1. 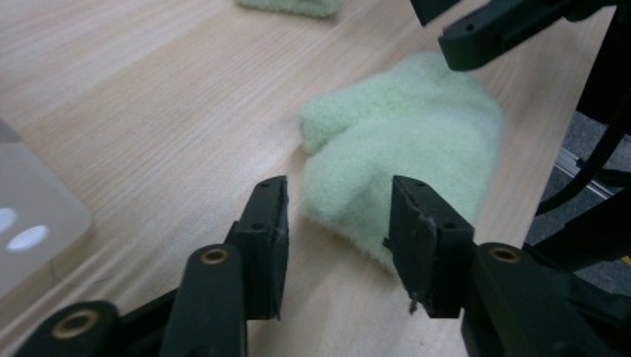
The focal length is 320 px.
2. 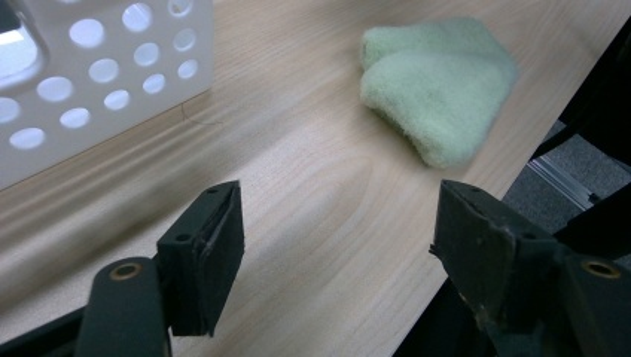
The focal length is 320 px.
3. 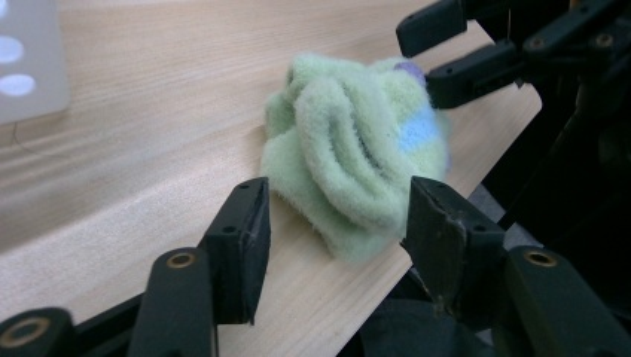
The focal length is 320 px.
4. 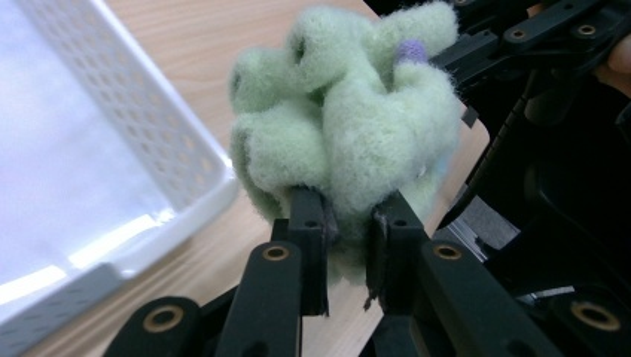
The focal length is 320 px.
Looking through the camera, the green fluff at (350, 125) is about 0.082 m away.
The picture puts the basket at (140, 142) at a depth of 0.206 m.
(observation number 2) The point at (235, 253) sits 0.089 m from the camera.
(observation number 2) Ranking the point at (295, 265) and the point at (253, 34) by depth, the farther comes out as the point at (253, 34).
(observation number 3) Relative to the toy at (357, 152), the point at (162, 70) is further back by 0.024 m.
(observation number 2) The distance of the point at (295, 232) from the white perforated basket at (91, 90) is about 0.090 m.
